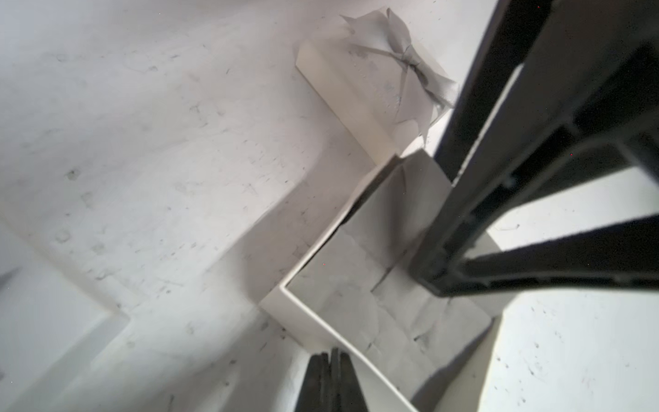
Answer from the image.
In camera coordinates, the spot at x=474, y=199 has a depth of 7.2 cm.
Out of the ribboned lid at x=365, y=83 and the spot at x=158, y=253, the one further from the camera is the ribboned lid at x=365, y=83.
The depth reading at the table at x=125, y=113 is 12.4 cm.
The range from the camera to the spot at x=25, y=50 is 11.8 cm.
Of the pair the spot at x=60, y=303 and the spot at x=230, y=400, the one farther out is the spot at x=230, y=400.
